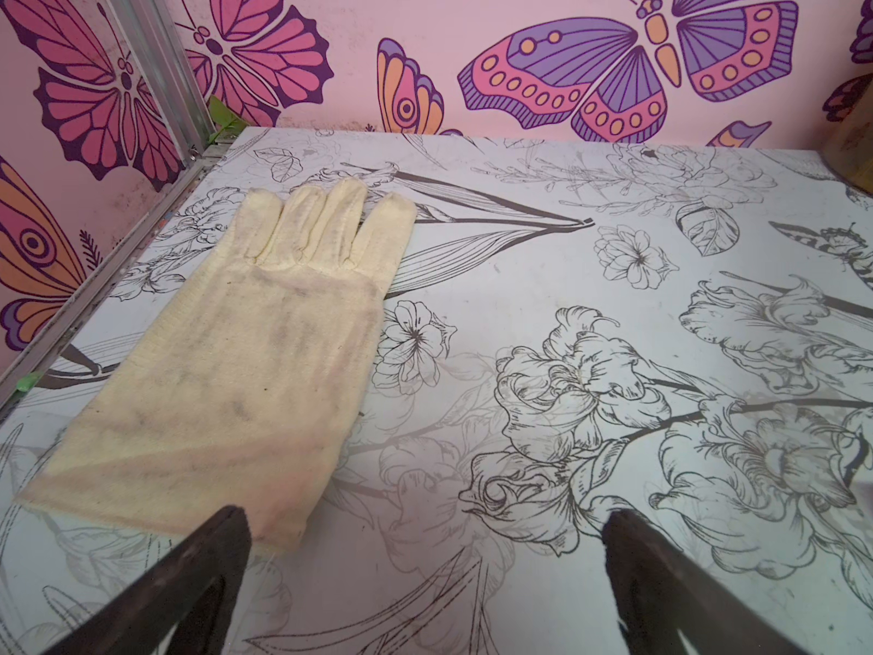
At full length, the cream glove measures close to 23.8 centimetres.
